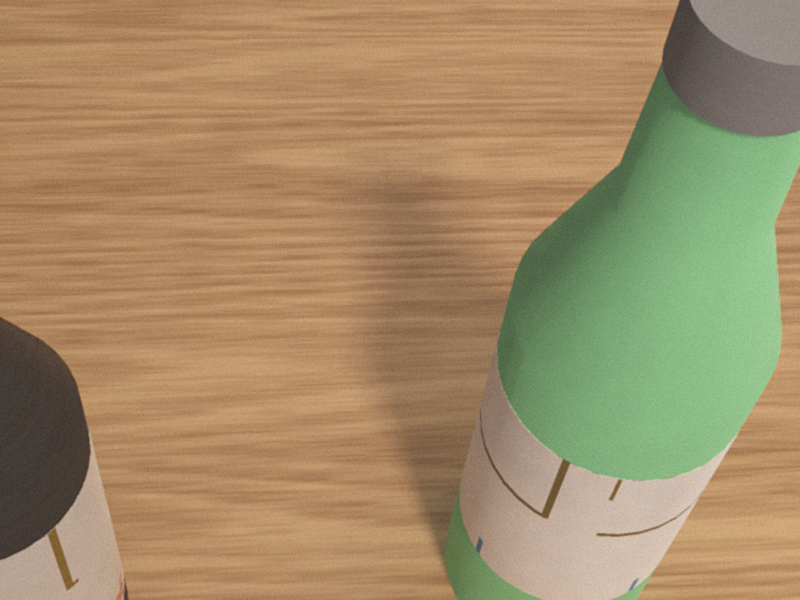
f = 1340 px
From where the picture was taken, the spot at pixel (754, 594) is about 41 cm away.
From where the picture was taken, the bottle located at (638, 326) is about 26 cm away.
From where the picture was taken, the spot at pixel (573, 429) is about 29 cm away.
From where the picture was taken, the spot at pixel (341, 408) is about 43 cm away.
